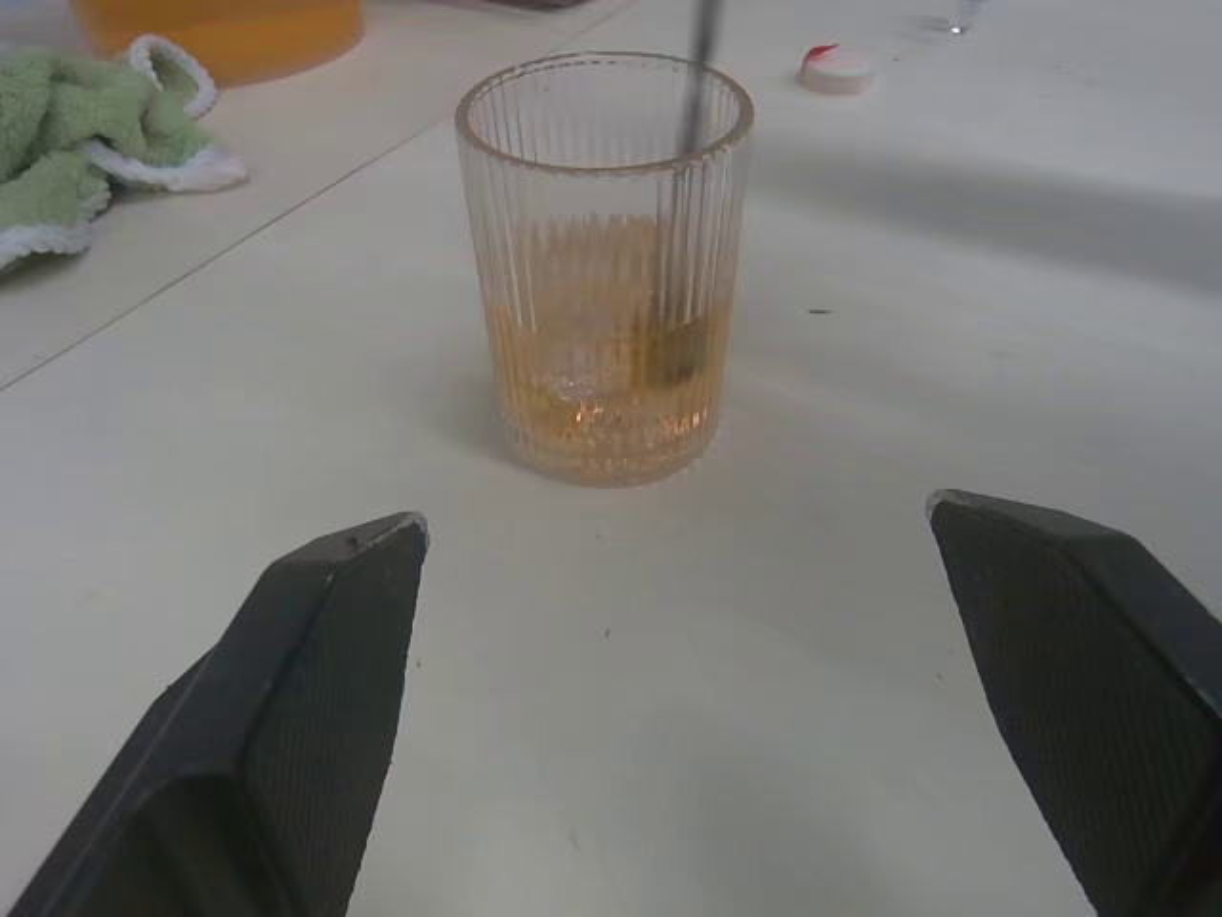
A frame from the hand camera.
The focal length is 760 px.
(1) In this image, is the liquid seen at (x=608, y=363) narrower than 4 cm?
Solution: no
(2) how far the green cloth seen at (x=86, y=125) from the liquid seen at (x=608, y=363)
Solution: The actual distance between the green cloth seen at (x=86, y=125) and the liquid seen at (x=608, y=363) is close to 0.272 m.
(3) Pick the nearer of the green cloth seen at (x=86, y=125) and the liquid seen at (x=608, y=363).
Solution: Depth-wise, of the green cloth seen at (x=86, y=125) and the liquid seen at (x=608, y=363), the nearer is the liquid.
